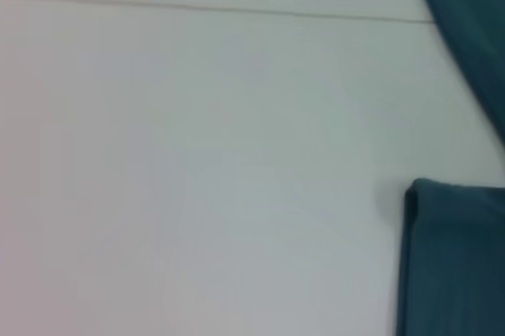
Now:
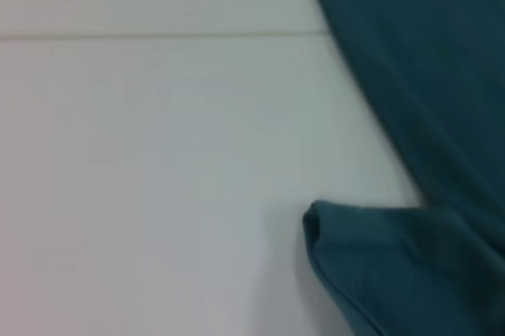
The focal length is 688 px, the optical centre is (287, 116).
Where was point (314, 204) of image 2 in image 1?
[415, 181]
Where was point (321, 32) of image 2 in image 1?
[424, 21]
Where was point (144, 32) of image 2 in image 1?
[255, 9]
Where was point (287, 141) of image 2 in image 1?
[391, 122]
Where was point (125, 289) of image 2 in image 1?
[239, 242]
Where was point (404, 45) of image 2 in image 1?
out of view
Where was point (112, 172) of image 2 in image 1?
[227, 135]
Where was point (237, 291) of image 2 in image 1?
[344, 256]
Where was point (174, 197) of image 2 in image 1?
[285, 163]
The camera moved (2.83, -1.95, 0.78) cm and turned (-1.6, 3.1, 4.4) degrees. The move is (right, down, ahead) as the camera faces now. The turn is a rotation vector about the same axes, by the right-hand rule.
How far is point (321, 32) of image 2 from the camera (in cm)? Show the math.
Match in image 1: (424, 21)
Lens distortion: small
With the camera's turn undone = (424, 21) rotated by (1.6, -3.1, -4.4) degrees = (378, -6)
Parallax in x = 378 − 321 = 57 px
Pixels from centre = 378 − 287 = 91 px
Depth = (focal length × move right − pixels from centre × move ahead) ÷ parallax = (688 × 2.83 − 91 × 0.78) ÷ 57 = (1947.04 − 70.98) ÷ 57 = 1876.06 ÷ 57 = 32.9 cm
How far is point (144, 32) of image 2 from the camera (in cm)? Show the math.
Match in image 1: (255, 9)
Lens distortion: small
With the camera's turn undone = (255, 9) rotated by (1.6, -3.1, -4.4) degrees = (208, -7)
Parallax in x = 208 − 144 = 64 px
Pixels from centre = 208 − 287 = -79 px
Depth = (focal length × move right − pixels from centre × move ahead) ÷ parallax = (688 × 2.83 − (-79) × 0.78) ÷ 64 = (1947.04 − (-61.62)) ÷ 64 = 2008.66 ÷ 64 = 31.4 cm
